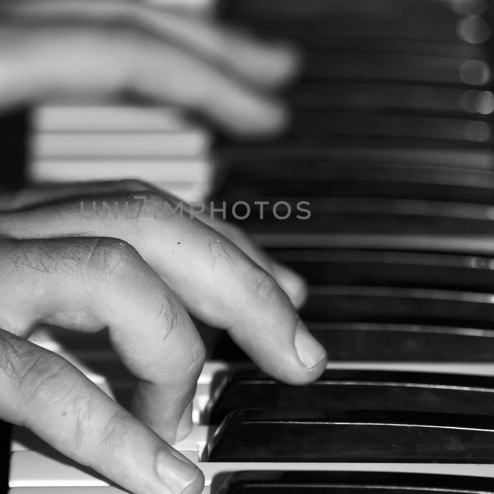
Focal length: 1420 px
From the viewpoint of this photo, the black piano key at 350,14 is 504mm away.
